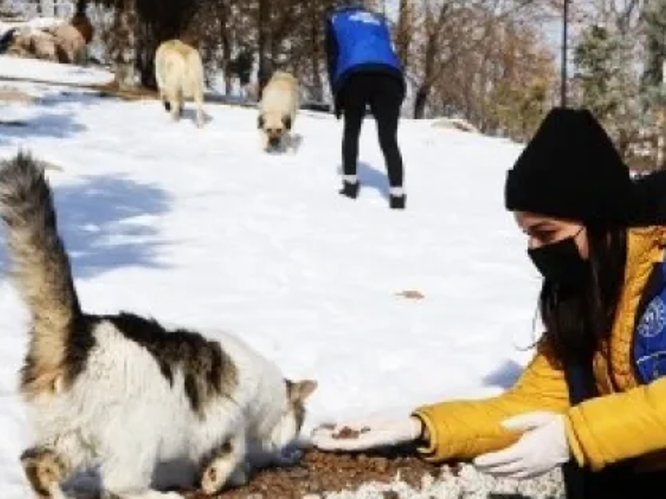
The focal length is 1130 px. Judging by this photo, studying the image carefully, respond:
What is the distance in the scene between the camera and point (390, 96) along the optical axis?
10.6 m

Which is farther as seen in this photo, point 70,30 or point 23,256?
point 70,30

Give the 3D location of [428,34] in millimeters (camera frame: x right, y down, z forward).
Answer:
(2876, -6546, 34546)

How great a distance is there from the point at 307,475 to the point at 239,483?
0.65ft

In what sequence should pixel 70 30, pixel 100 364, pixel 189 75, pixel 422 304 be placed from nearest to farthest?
pixel 100 364 → pixel 422 304 → pixel 189 75 → pixel 70 30

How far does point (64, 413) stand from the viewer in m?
2.69

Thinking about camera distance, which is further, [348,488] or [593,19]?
[593,19]

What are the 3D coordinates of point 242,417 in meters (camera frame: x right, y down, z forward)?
(-0.24, 0.45, 3.01)

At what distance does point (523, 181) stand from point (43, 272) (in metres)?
1.21

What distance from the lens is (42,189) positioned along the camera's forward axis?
107 inches

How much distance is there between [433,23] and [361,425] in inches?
1255

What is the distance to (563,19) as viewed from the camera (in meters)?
34.5

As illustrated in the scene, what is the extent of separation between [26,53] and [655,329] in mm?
29353

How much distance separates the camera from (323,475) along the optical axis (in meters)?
3.06

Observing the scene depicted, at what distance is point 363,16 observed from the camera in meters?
10.7

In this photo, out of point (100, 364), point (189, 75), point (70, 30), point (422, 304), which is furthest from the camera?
point (70, 30)

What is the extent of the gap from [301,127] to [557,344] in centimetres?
1379

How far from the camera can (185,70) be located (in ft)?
53.0

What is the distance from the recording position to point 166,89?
16.2m

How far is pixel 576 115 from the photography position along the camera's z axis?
289cm

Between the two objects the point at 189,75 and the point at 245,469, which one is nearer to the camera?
the point at 245,469

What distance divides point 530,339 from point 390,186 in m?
5.56

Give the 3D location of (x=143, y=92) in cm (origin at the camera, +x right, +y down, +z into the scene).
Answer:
(-328, -270, 1941)
